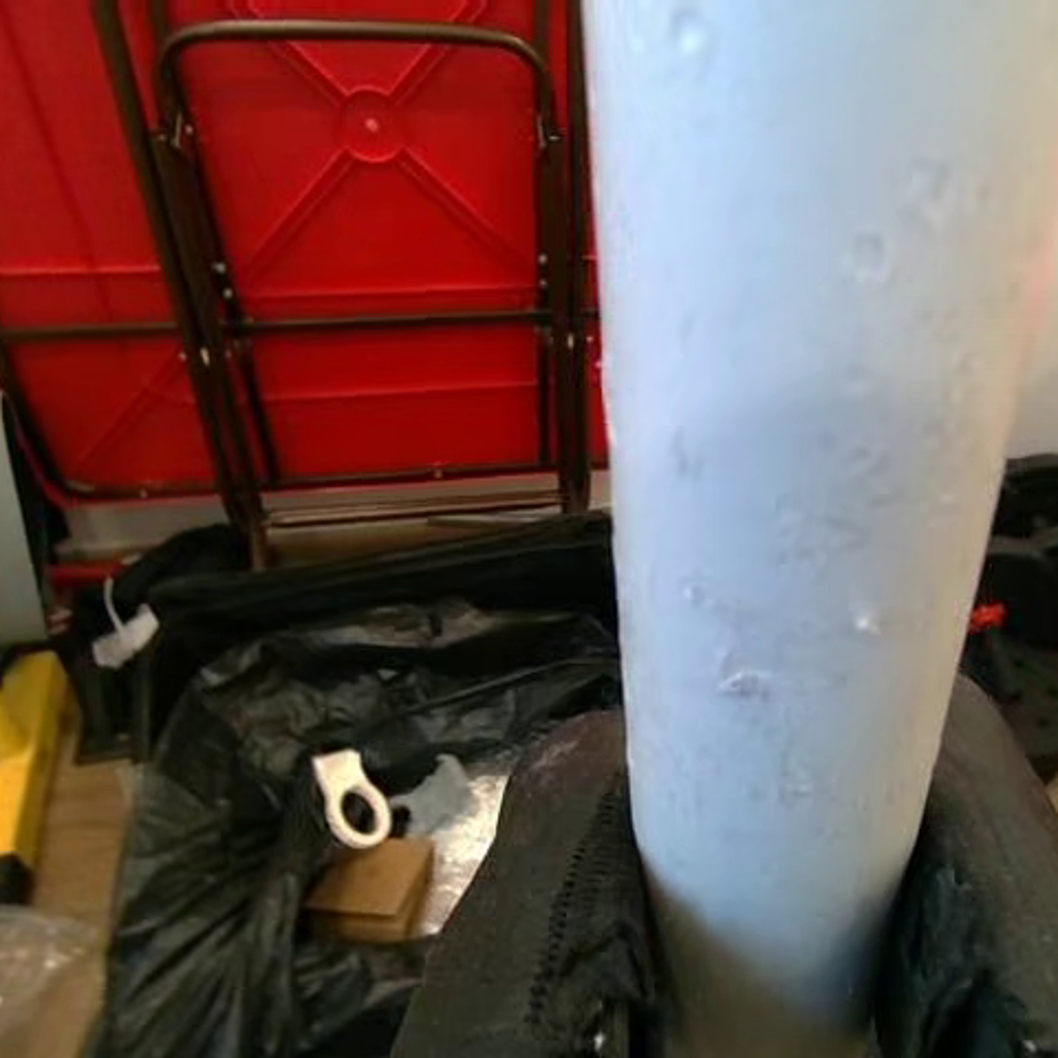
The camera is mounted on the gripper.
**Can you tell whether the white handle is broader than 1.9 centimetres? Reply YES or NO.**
YES

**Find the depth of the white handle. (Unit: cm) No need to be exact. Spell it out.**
seventy-nine centimetres

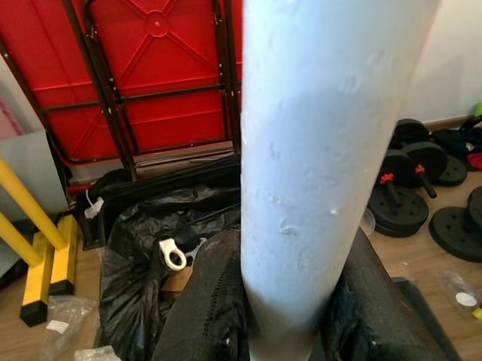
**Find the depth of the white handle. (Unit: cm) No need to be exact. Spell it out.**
eighty-two centimetres

